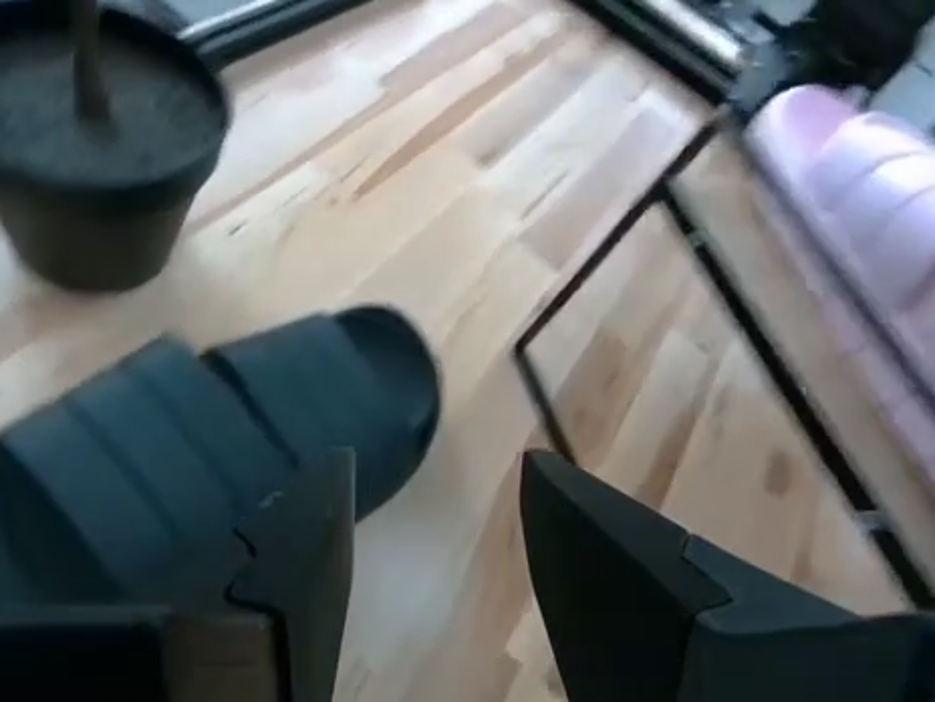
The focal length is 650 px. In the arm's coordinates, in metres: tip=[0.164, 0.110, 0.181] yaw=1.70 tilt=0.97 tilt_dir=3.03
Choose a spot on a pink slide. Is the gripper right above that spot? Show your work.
Pink slide: at (921, 230)
Spot straight below the gripper: (256, 673)
Gap right in the picture ~ 0.204 m
Gap up in the picture ~ 0.132 m
Picture right, in the arm's axes = (cos(yaw), sin(yaw)) = (cos(1.70), sin(1.70)) = (-0.129, 0.992)
Picture up, in the arm's axes = (-sin(yaw), cos(yaw)) = (-0.992, -0.129)
Move = gap right * picture right + gap up * picture up = 0.204 * (-0.129, 0.992) + 0.132 * (-0.992, -0.129) = (-0.157, 0.185) m
Goal = tip + move = (0.164, 0.110) + (-0.157, 0.185) = (0.007, 0.295) m
Length of the move = sqrt((-0.157)**2 + 0.185**2) = 0.243 m
Lined up (within 0.02 m)? 0.243 >= 0.02, so no
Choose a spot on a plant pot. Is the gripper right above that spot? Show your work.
Plant pot: at (89, 184)
Spot straight below the gripper: (256, 673)
Gap right in the picture ~ -0.100 m
Gap up in the picture ~ 0.157 m
Picture right, in the arm's axes = (cos(yaw), sin(yaw)) = (cos(1.70), sin(1.70)) = (-0.129, 0.992)
Picture up, in the arm's axes = (-sin(yaw), cos(yaw)) = (-0.992, -0.129)
Move = gap right * picture right + gap up * picture up = -0.100 * (-0.129, 0.992) + 0.157 * (-0.992, -0.129) = (-0.143, -0.119) m
Goal = tip + move = (0.164, 0.110) + (-0.143, -0.119) = (0.021, -0.009) m
Length of the move = sqrt((-0.143)**2 + (-0.119)**2) = 0.186 m
Lined up (within 0.02 m)? 0.186 >= 0.02, so no
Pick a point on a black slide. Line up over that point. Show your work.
Black slide: at (89, 515)
Spot straight below the gripper: (256, 673)
Gap right in the picture ~ -0.071 m
Gap up in the picture ~ 0.029 m
Picture right, in the arm's axes = (cos(yaw), sin(yaw)) = (cos(1.70), sin(1.70)) = (-0.129, 0.992)
Picture up, in the arm's axes = (-sin(yaw), cos(yaw)) = (-0.992, -0.129)
Move = gap right * picture right + gap up * picture up = -0.071 * (-0.129, 0.992) + 0.029 * (-0.992, -0.129) = (-0.020, -0.074) m
Goal = tip + move = (0.164, 0.110) + (-0.020, -0.074) = (0.144, 0.036) m
Length of the move = sqrt((-0.020)**2 + (-0.074)**2) = 0.077 m
Lined up to begin with (within 0.02 m)? 0.077 >= 0.02, so no
